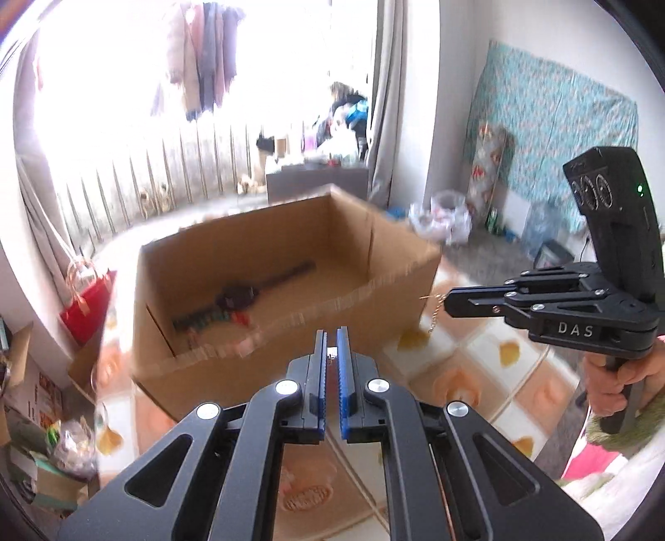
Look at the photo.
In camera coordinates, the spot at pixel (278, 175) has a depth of 1.172m.
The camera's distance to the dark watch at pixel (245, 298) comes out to 0.323m.
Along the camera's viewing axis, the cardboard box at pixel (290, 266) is 0.405m out.
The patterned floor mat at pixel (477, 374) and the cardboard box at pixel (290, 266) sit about 0.311m from each other.
